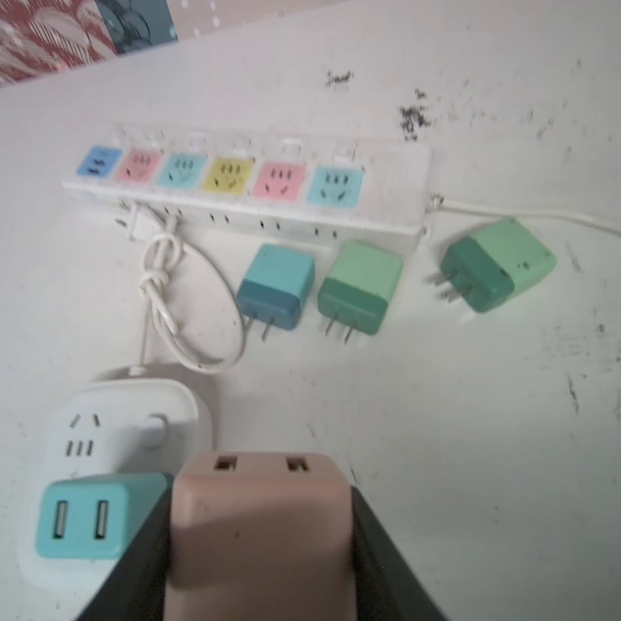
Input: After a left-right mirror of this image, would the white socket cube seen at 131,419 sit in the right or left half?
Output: right
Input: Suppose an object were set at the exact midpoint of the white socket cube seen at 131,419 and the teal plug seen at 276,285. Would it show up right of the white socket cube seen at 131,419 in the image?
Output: yes
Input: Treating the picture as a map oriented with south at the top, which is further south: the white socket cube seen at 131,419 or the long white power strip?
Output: the long white power strip
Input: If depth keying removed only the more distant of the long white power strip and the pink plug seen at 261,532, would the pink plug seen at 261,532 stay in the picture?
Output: yes
